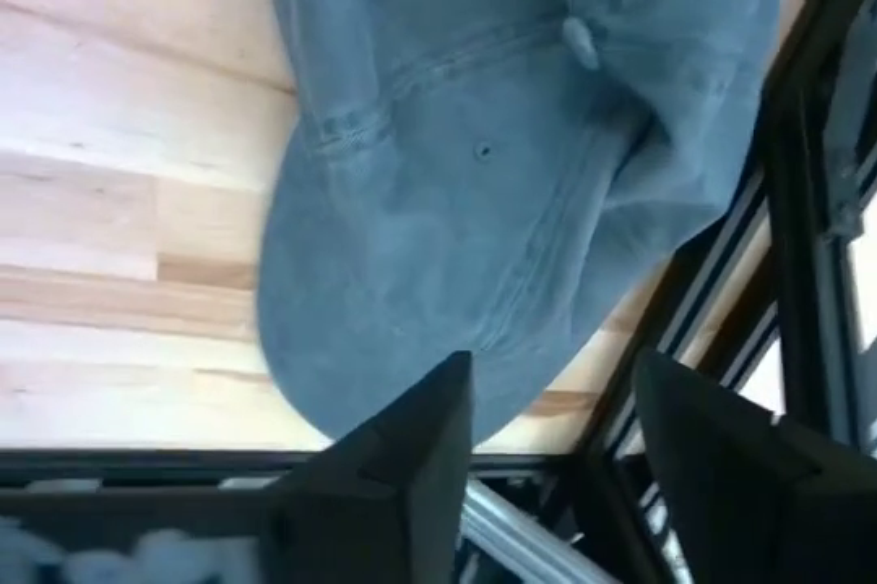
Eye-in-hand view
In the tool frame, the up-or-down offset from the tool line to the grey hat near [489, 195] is 0.021m up.
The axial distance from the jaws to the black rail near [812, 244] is 0.129m.
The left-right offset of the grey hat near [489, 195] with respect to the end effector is 0.021m to the left.
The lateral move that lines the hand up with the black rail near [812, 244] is 0.119m to the right.
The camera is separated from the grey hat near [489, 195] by 0.189m.
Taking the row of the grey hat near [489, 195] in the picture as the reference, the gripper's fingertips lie below it.
